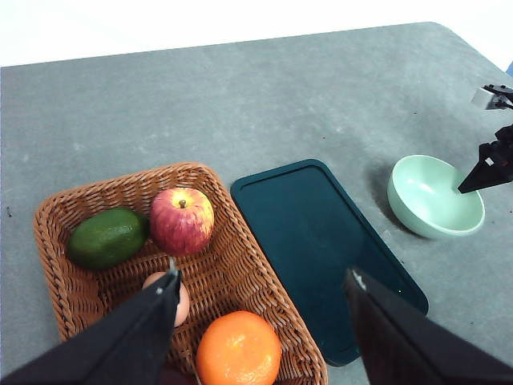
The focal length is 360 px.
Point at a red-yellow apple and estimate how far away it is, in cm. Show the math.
Pixel: (182, 212)
Edge pixels: (181, 188), (181, 255)
Apparent size = 255 − 188 = 67 px
True size ≈ 7.5 cm
Distance from the camera = focal length × true size ÷ apparent size = 360 × 7.5 ÷ 67 = 40.3 cm
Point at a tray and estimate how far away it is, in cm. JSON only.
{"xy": [309, 228], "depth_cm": 50.3}
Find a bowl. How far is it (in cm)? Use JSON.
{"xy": [426, 200], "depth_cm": 58.0}
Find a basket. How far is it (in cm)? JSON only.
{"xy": [230, 277], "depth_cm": 41.9}
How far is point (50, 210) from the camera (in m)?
0.38
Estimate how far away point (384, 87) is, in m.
0.77
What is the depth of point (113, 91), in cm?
60.3
